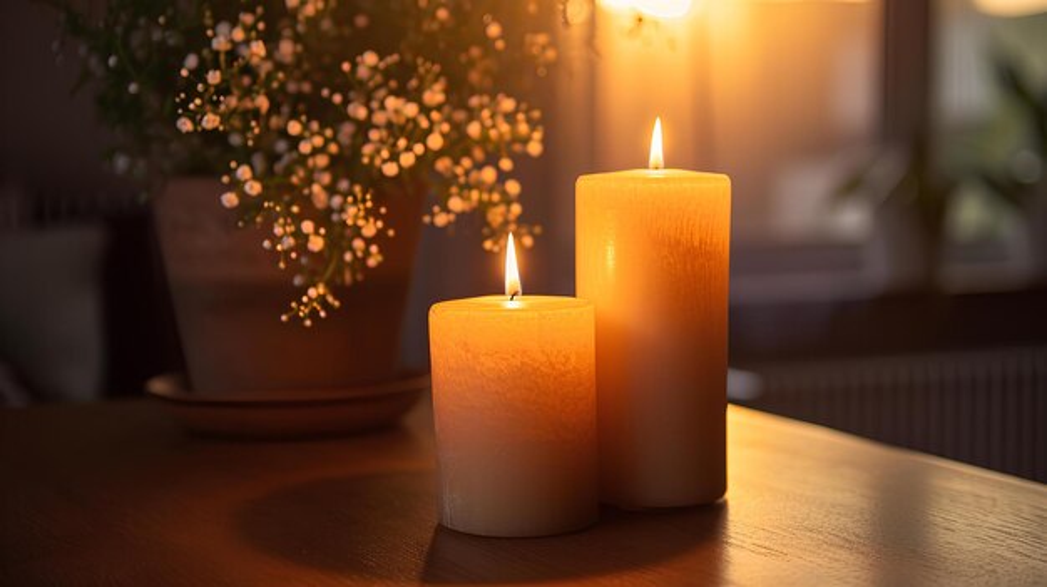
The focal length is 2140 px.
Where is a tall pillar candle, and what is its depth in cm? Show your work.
Location: (659, 326)
Edge pixels: (656, 122), (666, 504)
Size in pixels = sqrt((666 - 656)**2 + (504 - 122)**2) = 382 px
True size ~ 16.7 cm
Depth = focal length * true size / size in pixels = 2140 * 16.7 / 382 = 93.6 cm
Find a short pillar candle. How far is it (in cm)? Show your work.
Location: (514, 412)
Edge pixels: (507, 261), (520, 535)
Size in pixels = sqrt((520 - 507)**2 + (535 - 261)**2) = 274 px
True size ~ 11.5 cm
Depth = focal length * true size / size in pixels = 2140 * 11.5 / 274 = 89.8 cm
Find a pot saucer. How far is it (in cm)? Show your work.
Location: (290, 407)
Edge pixels: (149, 393), (417, 400)
Size in pixels = sqrt((417 - 149)**2 + (400 - 393)**2) = 268 px
True size ~ 14.0 cm
Depth = focal length * true size / size in pixels = 2140 * 14.0 / 268 = 111.8 cm
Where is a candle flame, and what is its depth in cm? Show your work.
Location: (512, 271)
Edge pixels: (509, 233), (512, 298)
Size in pixels = sqrt((512 - 509)**2 + (298 - 233)**2) = 65 px
True size ~ 2.8 cm
Depth = focal length * true size / size in pixels = 2140 * 2.8 / 65 = 92.2 cm
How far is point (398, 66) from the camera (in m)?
1.12
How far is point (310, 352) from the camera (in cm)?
112.5
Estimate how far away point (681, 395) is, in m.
0.94
